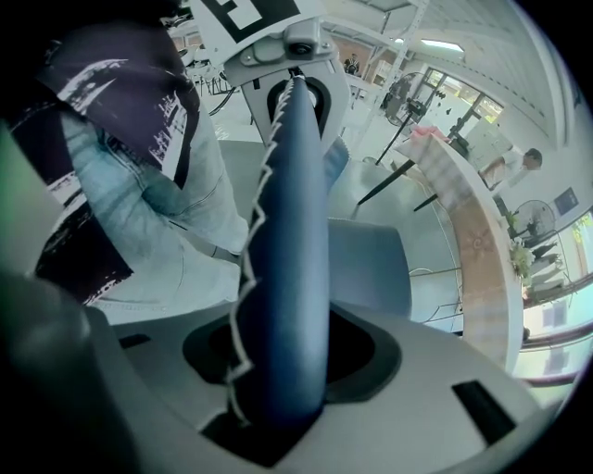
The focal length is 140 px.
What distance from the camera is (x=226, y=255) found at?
823 mm

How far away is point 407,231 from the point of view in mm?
1103

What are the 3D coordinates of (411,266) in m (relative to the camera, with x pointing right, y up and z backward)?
(1.033, -0.298, -0.990)

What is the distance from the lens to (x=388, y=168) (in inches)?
77.62

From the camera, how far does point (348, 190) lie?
115.2 cm

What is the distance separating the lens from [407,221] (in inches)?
45.21

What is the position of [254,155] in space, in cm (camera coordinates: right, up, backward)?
(-35.5, 67.9, -111.5)

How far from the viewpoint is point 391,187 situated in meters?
1.287

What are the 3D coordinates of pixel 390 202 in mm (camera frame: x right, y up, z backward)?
(949, 298, -1196)

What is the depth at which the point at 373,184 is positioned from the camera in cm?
125.4

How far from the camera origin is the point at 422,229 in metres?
1.158

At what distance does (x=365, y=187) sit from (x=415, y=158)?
66.1 cm

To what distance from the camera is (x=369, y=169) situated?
133.2cm
